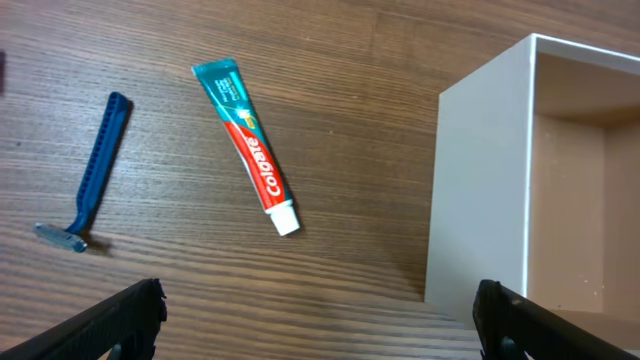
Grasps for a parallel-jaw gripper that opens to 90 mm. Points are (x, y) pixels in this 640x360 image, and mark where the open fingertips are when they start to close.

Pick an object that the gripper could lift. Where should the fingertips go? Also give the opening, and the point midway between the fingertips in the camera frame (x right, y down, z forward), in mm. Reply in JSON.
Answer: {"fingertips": [[225, 158], [277, 134]], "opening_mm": 44, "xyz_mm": [-54, -27, 253]}

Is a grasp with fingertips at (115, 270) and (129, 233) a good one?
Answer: No

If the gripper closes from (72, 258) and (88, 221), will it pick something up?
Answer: Yes

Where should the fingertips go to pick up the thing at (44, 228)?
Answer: [[57, 258], [73, 214]]

